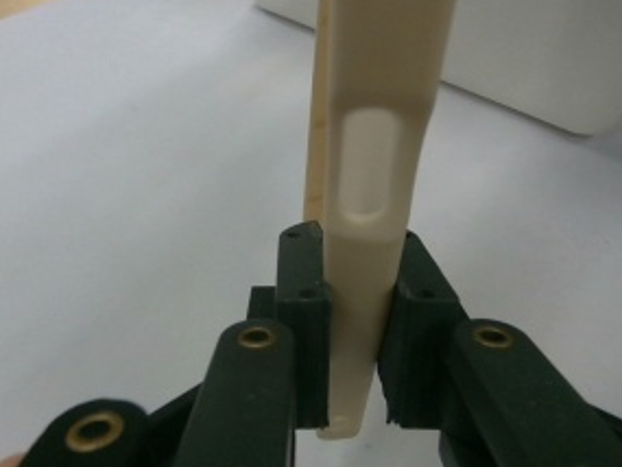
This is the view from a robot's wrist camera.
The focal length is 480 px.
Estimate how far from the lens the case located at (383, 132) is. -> approximately 63 mm
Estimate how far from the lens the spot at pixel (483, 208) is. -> approximately 244 mm
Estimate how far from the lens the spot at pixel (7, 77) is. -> approximately 287 mm
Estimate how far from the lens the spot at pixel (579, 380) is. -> approximately 188 mm
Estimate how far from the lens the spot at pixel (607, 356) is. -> approximately 195 mm
